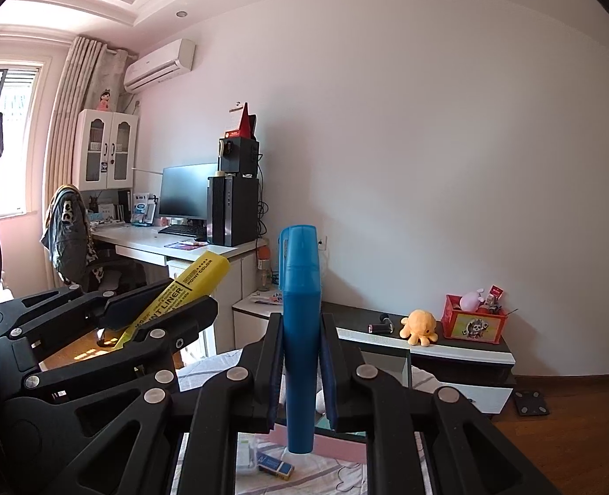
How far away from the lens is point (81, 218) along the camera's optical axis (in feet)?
4.159

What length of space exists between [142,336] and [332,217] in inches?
57.04

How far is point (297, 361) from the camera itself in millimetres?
104

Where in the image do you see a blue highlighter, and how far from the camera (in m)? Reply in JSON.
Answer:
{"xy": [299, 305], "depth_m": 0.103}

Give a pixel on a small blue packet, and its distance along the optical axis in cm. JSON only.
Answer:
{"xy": [275, 465], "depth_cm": 25.1}

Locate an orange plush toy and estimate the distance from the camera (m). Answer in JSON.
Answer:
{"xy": [420, 325], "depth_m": 1.138}

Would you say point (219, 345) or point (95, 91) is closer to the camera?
point (219, 345)

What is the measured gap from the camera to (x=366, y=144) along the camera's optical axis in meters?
1.389

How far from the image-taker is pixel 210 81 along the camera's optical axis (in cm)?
167.2

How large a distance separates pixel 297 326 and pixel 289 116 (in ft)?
5.375

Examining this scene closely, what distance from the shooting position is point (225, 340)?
4.388 ft

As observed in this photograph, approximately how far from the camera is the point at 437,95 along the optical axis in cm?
120.4

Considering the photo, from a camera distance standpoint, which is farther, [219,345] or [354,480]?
[219,345]

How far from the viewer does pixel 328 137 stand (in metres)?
1.454

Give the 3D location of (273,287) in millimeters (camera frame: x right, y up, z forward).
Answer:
(-182, -237, 1592)

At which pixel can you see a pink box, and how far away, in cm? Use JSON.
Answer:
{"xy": [343, 445], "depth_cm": 27.0}

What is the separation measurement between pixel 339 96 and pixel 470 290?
1327 millimetres

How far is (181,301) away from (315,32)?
1893mm

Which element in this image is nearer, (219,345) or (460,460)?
(460,460)

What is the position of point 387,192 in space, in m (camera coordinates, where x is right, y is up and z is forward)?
(0.447, 0.296, 1.392)

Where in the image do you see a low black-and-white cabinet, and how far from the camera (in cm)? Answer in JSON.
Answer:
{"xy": [457, 349], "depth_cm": 106.5}

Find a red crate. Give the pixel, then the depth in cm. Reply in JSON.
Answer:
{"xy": [475, 325], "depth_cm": 111.6}

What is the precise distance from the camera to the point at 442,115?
1.217m
